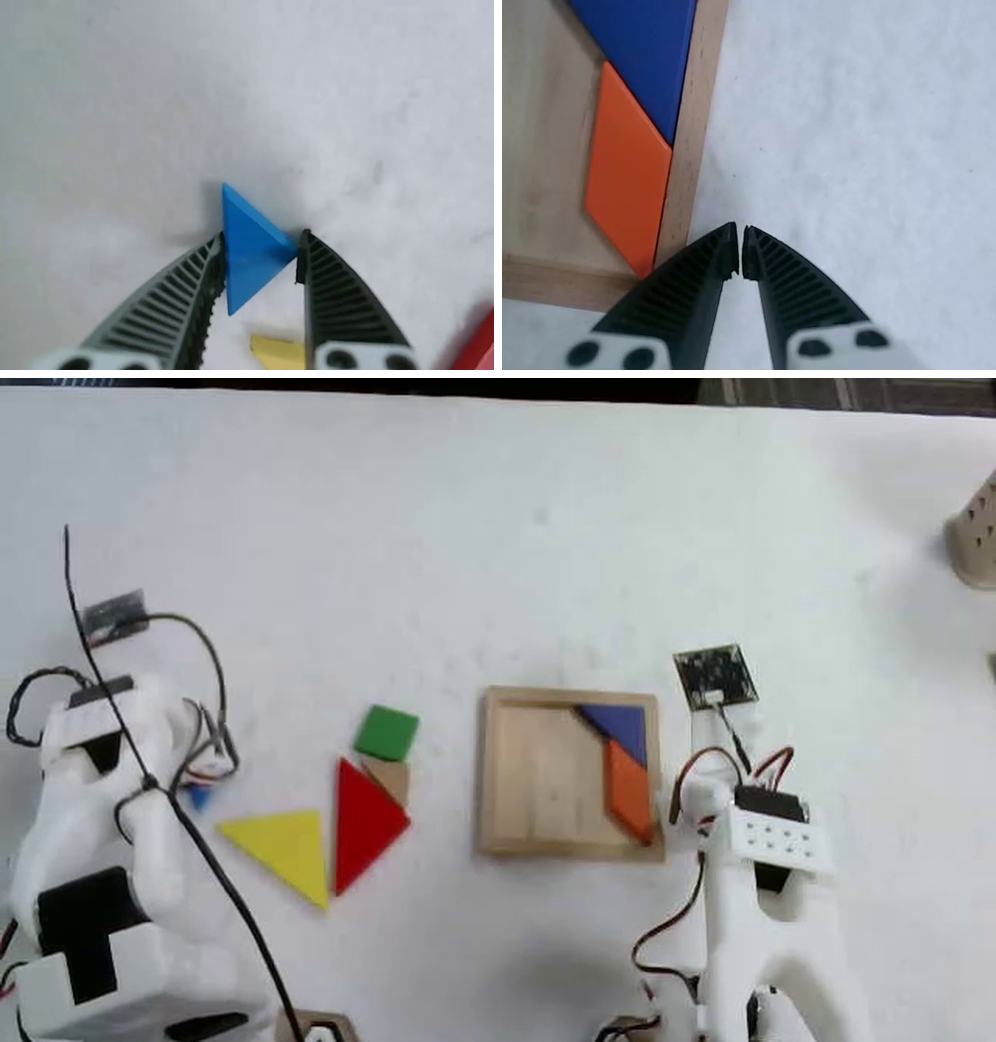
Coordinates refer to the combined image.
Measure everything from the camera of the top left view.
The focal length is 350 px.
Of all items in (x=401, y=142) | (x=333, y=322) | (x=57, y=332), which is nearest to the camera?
(x=333, y=322)

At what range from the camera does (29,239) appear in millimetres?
119

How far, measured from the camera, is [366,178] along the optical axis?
11.2 cm

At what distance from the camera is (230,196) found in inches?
4.23

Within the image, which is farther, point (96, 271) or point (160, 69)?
point (96, 271)

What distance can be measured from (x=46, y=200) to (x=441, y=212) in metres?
0.130

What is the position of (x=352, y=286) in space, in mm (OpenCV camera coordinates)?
(28, 27, 93)

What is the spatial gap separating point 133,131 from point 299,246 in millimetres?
64

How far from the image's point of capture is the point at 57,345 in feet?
0.434

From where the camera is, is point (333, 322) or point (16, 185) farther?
point (16, 185)

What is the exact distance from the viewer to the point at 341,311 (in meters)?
0.087

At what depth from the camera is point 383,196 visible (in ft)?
0.375

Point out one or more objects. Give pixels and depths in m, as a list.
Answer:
- small light-blue triangular tile (248, 255): 0.112 m

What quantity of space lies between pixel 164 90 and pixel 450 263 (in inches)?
4.41

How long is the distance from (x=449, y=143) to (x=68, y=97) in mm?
117

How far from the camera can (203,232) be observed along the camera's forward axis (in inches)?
4.65

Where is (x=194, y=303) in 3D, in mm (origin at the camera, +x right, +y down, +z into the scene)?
(-13, 31, 90)

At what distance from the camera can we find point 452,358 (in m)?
0.135
